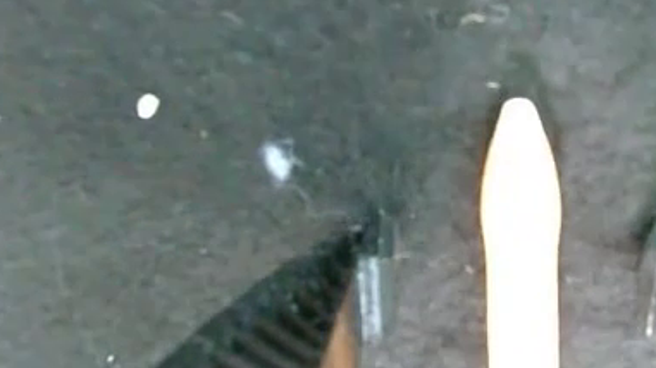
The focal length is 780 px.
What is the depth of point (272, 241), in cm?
14.3
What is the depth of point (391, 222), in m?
0.138
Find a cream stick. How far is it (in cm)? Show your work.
Pixel: (520, 361)
Edges: (485, 316), (557, 315)
Span in pixels = √((557 − 485)² + (316 − 315)²) = 72 px
True span ≈ 1.3 cm
Depth = focal length × true span / span in pixels = 780 × 1.3 / 72 = 14.1 cm
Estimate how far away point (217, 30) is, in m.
0.121
